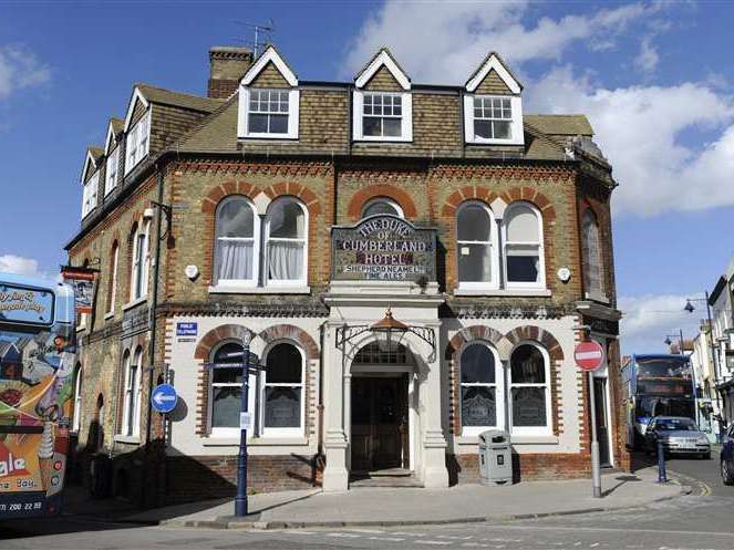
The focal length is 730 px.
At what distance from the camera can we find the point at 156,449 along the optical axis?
55.8ft

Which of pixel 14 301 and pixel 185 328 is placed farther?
pixel 185 328

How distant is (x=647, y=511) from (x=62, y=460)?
34.3ft

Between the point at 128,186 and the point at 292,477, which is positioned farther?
the point at 128,186

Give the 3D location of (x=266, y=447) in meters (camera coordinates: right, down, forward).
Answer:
(-2.38, 4.07, 17.12)

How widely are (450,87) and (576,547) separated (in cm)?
1320

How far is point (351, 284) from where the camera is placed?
691 inches

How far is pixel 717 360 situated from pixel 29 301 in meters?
57.6

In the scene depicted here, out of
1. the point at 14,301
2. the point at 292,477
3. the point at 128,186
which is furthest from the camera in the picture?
the point at 128,186

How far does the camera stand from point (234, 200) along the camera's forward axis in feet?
61.1

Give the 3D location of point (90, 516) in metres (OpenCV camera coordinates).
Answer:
(-5.96, 5.20, 15.63)

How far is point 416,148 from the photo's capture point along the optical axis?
19.1 m

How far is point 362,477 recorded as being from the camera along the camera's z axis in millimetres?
17453

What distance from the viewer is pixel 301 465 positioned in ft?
56.1

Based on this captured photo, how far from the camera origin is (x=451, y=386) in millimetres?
17833

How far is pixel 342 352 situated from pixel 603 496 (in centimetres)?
650

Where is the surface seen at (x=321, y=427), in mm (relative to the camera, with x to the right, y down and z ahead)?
(-1089, 3666, 17420)

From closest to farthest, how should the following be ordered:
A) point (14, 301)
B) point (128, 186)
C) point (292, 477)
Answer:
point (14, 301) → point (292, 477) → point (128, 186)

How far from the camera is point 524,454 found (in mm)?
17712

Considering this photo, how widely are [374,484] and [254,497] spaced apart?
2.79 meters

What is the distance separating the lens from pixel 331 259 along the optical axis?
17.8 metres

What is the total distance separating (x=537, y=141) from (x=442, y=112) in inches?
107

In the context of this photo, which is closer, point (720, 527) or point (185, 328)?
point (720, 527)
